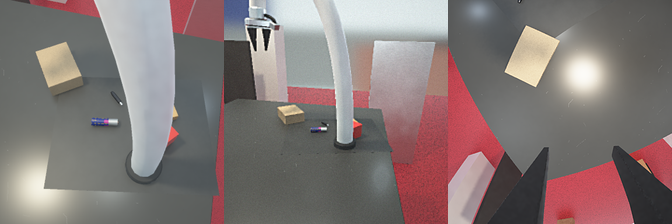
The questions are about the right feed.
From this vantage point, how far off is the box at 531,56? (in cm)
Around 34cm
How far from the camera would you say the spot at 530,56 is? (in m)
Around 0.34m
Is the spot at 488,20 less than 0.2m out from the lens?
No
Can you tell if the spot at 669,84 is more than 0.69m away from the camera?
No
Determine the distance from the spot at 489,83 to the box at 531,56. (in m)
Around 0.18m
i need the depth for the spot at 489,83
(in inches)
Around 16in
